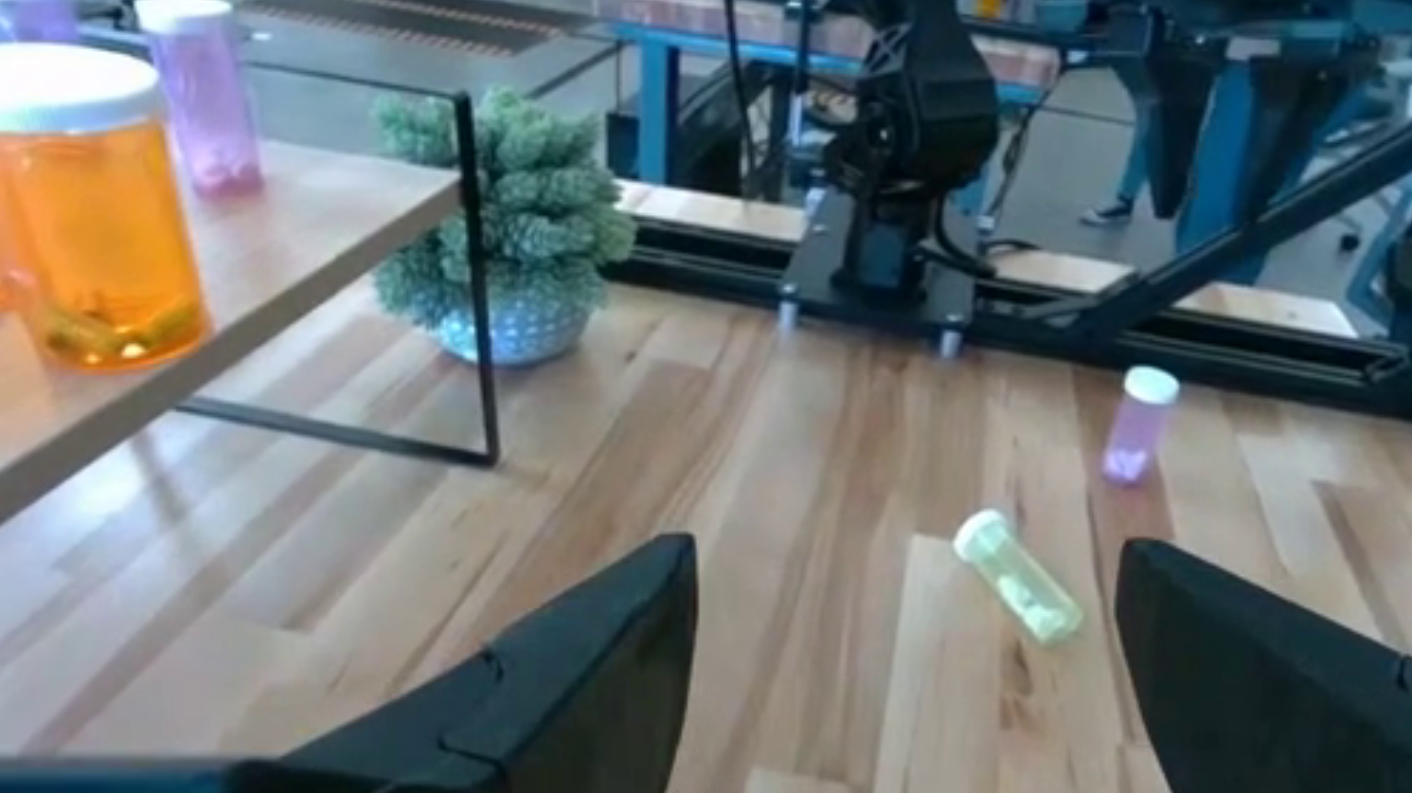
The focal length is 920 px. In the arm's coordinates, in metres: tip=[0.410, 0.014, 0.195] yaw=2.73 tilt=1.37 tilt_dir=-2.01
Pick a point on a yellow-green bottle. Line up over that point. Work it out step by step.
Yellow-green bottle: pixel (1021, 578)
Going straight down, the gripper lands: below the picture
Error right in the picture ≈ 0.091 m
Error up in the picture ≈ 0.232 m
Picture right, in the arm's axes = (cos(yaw), sin(yaw)) = (cos(2.73), sin(2.73)) = (-0.916, 0.400)
Picture up, in the arm's axes = (-sin(yaw), cos(yaw)) = (-0.400, -0.916)
Move = error right × picture right + error up × picture up = 0.091 × (-0.916, 0.400) + 0.232 × (-0.400, -0.916) = (-0.176, -0.176) m
Goal = tip + move = (0.410, 0.014) + (-0.176, -0.176) = (0.234, -0.162) m
Distance to move = √((-0.176)² + (-0.176)²) = 0.249 m
Lined up before the move (within 0.02 m)? 0.249 ≥ 0.02, so no
